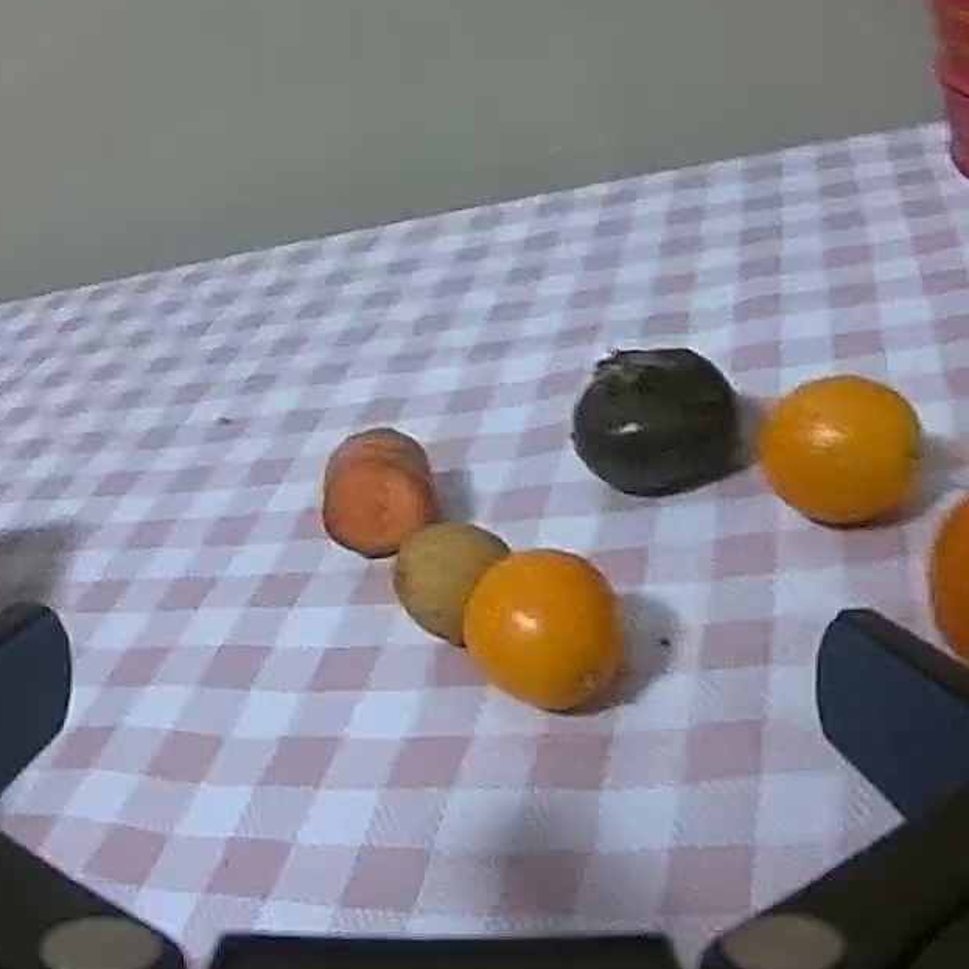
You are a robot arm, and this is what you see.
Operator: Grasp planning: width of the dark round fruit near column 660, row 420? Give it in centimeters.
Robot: Best guess: 4.0 cm.
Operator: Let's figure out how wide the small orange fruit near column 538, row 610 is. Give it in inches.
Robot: About 1.2 in, judging by the image.
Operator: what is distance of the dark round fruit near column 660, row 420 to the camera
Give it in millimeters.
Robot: The dark round fruit near column 660, row 420 sits about 273 mm away.
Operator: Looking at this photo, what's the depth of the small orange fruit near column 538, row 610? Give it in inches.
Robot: Maybe 8.5 in.
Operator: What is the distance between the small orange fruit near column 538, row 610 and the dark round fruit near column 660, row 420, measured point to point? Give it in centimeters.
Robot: About 7.3 cm apart.
